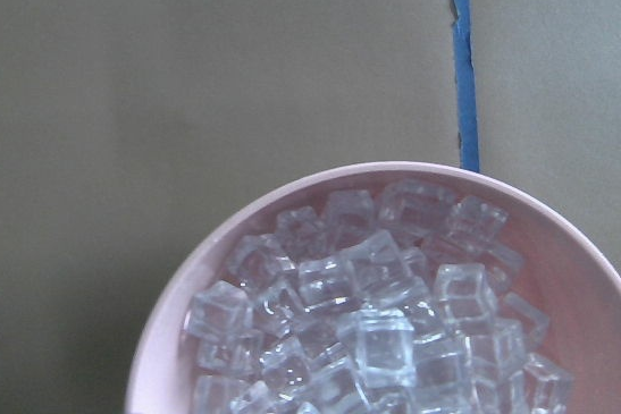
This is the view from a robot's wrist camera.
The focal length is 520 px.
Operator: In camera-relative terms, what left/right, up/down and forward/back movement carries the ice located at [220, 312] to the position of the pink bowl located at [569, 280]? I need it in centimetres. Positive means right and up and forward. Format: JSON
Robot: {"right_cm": 14.8, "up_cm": 2.0, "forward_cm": -2.0}
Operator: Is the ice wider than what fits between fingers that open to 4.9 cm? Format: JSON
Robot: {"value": false}
